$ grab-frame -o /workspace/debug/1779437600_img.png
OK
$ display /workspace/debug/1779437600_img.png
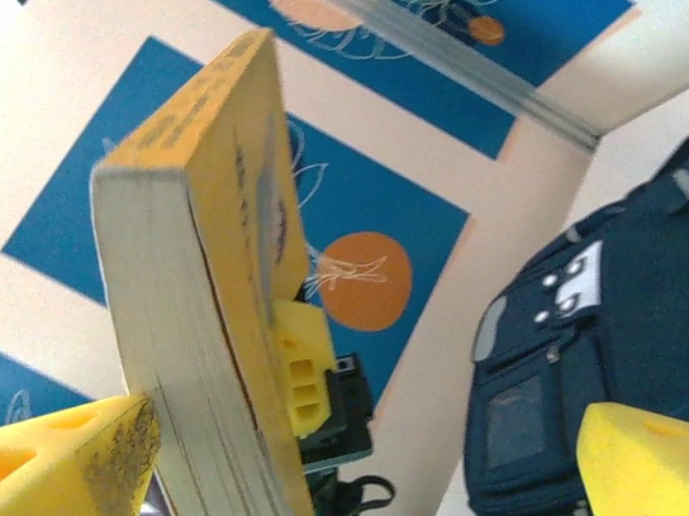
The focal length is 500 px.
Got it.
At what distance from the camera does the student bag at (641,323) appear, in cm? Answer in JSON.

{"estimate_cm": 38.2}

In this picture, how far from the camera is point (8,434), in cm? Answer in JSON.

{"estimate_cm": 7.7}

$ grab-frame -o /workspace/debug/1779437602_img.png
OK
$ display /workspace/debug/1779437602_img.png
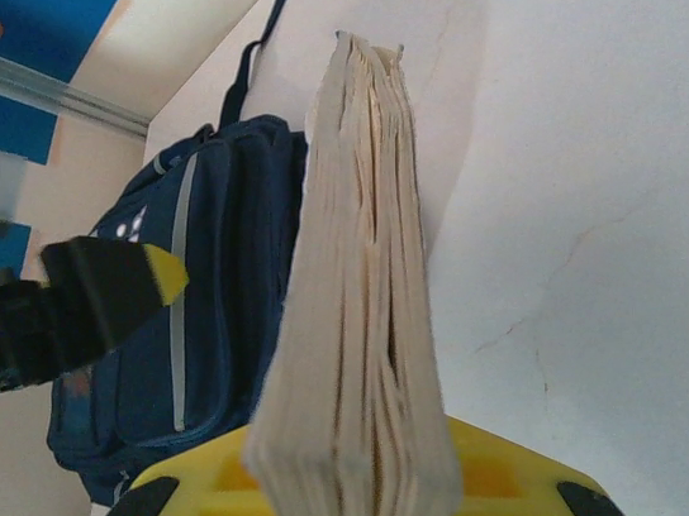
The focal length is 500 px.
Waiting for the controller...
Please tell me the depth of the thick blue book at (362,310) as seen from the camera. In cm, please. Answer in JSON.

{"estimate_cm": 6.6}

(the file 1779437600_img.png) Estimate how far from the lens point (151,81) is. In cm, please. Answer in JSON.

{"estimate_cm": 80.5}

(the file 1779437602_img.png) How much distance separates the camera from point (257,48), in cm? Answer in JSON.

{"estimate_cm": 59.8}

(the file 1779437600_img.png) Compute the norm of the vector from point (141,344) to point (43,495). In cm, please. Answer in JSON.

{"estimate_cm": 2.8}

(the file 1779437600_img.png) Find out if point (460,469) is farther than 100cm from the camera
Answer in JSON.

{"estimate": false}

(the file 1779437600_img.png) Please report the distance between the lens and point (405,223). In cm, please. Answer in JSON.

{"estimate_cm": 83.1}

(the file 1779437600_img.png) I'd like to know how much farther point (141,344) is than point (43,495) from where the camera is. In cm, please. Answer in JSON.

{"estimate_cm": 2.3}

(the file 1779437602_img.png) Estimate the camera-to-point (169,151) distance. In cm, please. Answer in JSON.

{"estimate_cm": 53.3}

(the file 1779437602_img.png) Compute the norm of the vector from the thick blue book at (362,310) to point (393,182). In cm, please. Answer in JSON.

{"estimate_cm": 2.2}

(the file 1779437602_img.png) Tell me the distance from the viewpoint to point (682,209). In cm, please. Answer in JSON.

{"estimate_cm": 21.2}

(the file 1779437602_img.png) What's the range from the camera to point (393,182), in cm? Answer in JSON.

{"estimate_cm": 7.7}

